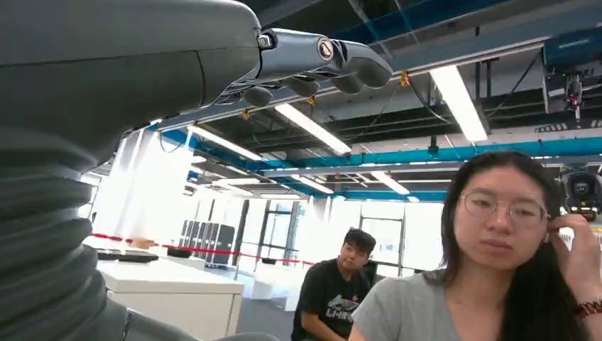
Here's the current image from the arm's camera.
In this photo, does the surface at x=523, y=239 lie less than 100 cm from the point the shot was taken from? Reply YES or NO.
YES

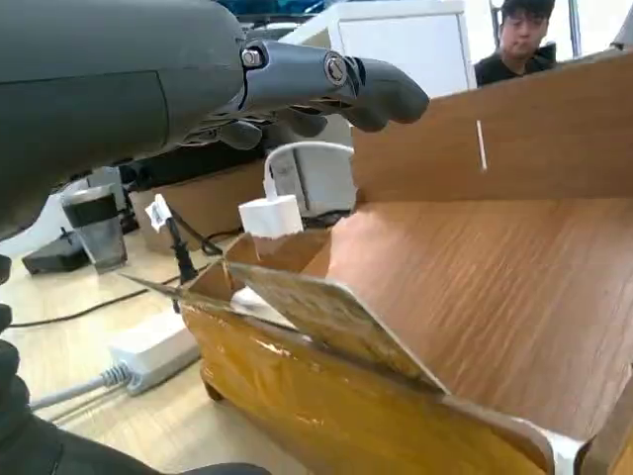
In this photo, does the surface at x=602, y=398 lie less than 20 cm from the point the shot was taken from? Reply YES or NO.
YES

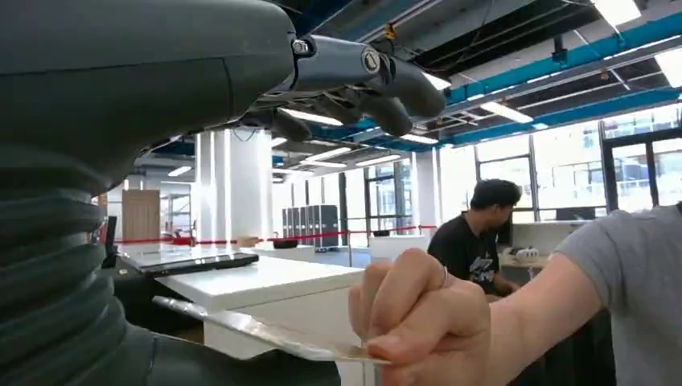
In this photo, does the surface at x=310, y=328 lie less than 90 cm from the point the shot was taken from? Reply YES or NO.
YES

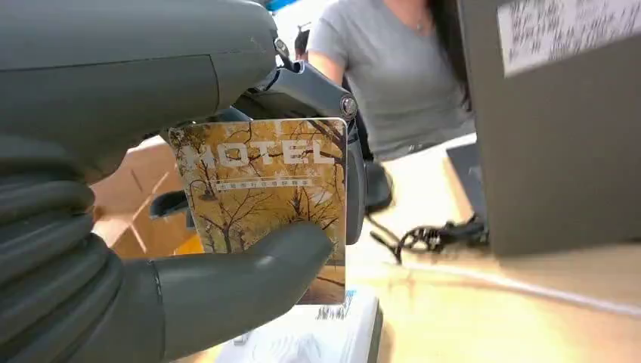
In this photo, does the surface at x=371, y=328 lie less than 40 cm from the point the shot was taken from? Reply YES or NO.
YES

